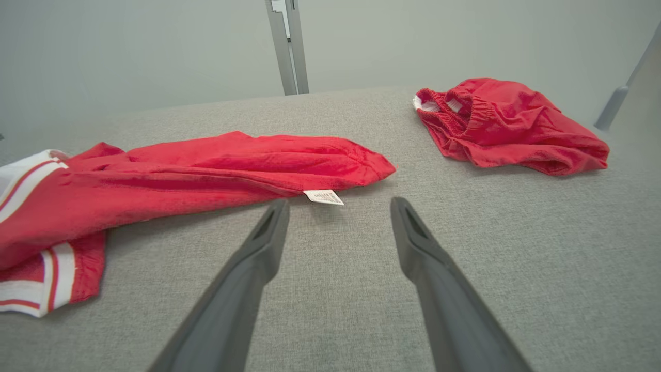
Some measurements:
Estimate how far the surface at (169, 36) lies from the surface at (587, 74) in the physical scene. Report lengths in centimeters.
~122.7 cm.
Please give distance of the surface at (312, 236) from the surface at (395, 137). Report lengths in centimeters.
~16.9 cm.
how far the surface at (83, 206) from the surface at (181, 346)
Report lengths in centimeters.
~20.8 cm.
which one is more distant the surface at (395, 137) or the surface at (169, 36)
The surface at (169, 36).
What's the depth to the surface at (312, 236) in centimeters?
~20.9 cm.
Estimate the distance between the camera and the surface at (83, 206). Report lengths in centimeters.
~18.8 cm.
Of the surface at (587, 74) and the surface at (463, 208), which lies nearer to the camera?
The surface at (463, 208).
